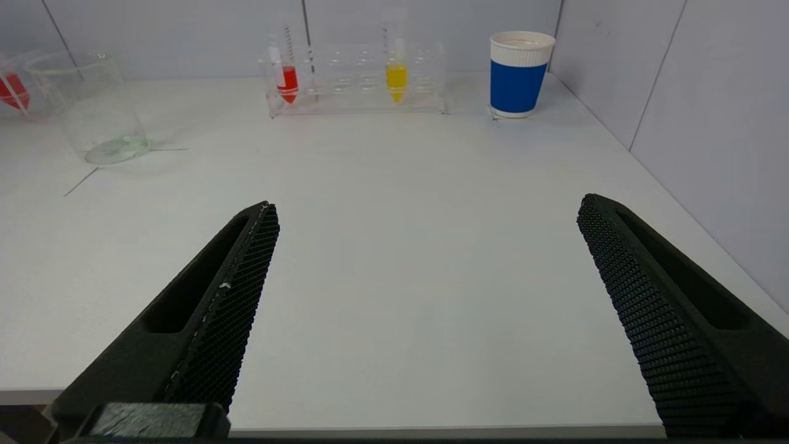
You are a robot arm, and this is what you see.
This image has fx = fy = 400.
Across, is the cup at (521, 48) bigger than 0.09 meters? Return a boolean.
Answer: False
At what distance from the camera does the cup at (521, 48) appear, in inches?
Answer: 18.1 inches.
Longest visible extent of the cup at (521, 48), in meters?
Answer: 0.109 meters.
